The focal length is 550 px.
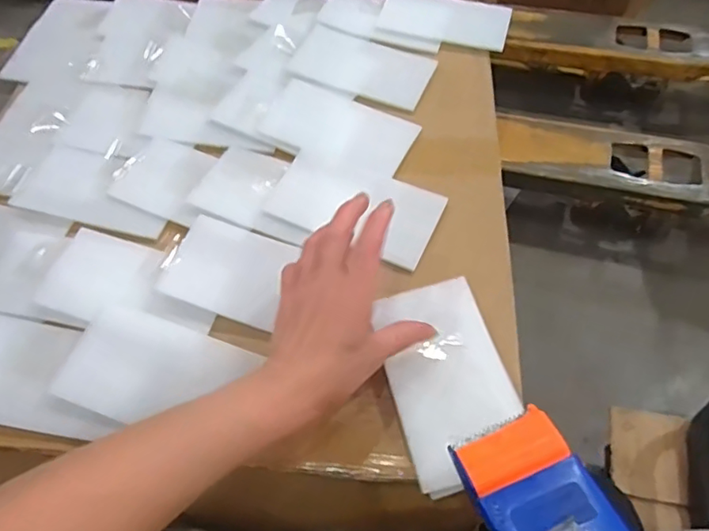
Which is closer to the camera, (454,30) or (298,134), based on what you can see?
(298,134)

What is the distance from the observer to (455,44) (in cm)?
61.5

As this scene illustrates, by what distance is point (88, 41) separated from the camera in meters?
0.64

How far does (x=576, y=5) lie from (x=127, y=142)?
1.37 m

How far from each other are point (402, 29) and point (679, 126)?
1011 millimetres

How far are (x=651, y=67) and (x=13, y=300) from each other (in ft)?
4.33

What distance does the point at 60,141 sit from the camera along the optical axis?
1.768 ft

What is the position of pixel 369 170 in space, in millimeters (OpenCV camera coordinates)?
(14, -88, 504)

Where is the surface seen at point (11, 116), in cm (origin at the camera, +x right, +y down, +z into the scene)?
(-35.9, -15.6, 57.4)

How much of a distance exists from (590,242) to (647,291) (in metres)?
0.15

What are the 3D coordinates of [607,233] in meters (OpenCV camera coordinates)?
(0.519, -0.066, 1.127)

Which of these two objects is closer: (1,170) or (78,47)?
(1,170)

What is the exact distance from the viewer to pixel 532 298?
108.2 centimetres

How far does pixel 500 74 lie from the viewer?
1.54 m

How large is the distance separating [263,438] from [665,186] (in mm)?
974

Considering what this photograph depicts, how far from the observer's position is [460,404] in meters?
0.37

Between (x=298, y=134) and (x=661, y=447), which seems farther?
(x=661, y=447)

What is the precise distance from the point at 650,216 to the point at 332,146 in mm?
848

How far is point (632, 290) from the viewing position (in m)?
1.05

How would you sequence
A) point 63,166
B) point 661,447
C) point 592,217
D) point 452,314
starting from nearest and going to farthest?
point 452,314
point 63,166
point 661,447
point 592,217

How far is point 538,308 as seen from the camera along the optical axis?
3.510 ft

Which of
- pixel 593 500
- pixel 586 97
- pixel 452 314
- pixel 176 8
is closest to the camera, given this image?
pixel 593 500

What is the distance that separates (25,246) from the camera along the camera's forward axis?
1.568ft
